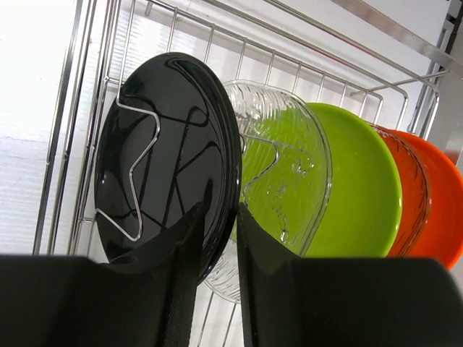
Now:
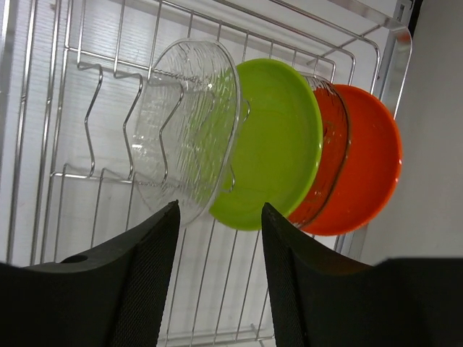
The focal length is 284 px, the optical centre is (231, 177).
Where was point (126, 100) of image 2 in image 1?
hidden
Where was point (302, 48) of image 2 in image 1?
[352, 82]
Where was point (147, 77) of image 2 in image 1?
hidden
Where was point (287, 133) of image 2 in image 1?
[360, 198]
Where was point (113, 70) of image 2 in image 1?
hidden
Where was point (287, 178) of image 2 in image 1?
[358, 247]
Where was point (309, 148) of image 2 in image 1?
[390, 222]
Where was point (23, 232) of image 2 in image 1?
hidden
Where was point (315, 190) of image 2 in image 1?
hidden
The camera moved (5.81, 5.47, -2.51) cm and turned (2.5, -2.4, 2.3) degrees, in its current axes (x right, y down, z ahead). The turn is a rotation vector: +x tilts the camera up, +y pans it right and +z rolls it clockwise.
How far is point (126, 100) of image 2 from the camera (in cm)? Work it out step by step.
Match in image 1: hidden, so can't triangulate
Depth ~ 28.1 cm
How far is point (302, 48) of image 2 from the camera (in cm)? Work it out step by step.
Match in image 1: (352, 82)
Lens distortion: small
Without the rotation = (352, 82) rotated by (-2.5, 2.4, -2.3) degrees = (361, 89)
Parallax in x = 361 - 302 = 59 px
Pixels from centre = 361 - 231 = 130 px
Depth = (focal length * move right - pixels from centre * move ahead) / parallax = (284 * 5.81 - 130 * (-2.51)) / 59 = (1650.04 - (-326.3)) / 59 = 1976.34 / 59 = 33.5 cm
